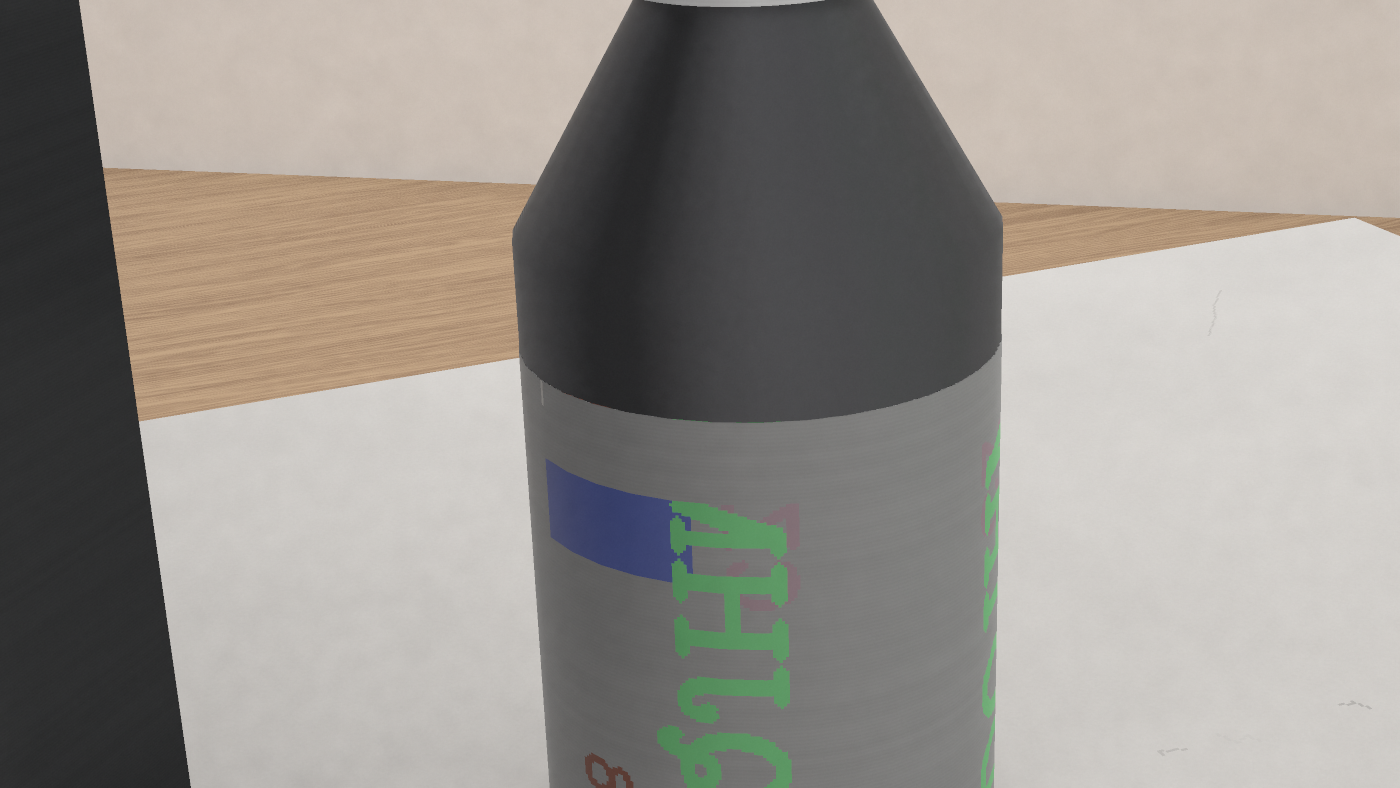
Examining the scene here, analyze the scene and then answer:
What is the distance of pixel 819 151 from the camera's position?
0.226m

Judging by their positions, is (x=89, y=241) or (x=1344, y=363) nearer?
(x=89, y=241)

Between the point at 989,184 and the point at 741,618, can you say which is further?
the point at 989,184

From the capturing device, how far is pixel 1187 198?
281.4cm

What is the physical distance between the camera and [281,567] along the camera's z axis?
0.384m

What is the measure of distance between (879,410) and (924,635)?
0.030m

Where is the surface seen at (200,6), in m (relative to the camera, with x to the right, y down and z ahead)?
(-0.718, -0.557, 3.071)

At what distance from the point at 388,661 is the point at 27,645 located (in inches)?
5.37

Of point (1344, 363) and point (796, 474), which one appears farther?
point (1344, 363)

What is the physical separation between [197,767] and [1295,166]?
2608 mm

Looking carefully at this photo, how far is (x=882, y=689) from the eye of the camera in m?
0.243

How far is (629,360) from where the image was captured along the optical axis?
0.229 m

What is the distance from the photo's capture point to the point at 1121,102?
2.789 m

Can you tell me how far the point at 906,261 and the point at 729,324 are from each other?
20mm

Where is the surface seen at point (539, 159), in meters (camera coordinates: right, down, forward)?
(-0.227, -0.332, 3.026)

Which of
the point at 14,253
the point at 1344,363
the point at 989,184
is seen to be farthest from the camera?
the point at 989,184

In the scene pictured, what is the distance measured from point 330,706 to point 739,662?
118 millimetres

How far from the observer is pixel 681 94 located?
22.8 cm

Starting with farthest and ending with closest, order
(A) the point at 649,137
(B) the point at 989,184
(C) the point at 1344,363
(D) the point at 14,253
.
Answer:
(B) the point at 989,184 > (C) the point at 1344,363 > (A) the point at 649,137 > (D) the point at 14,253

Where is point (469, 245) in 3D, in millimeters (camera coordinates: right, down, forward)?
(-300, -193, 2783)

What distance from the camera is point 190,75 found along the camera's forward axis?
311.6 centimetres

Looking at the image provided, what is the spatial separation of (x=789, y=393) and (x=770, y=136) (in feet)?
0.089

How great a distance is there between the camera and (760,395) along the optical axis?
22.6 centimetres
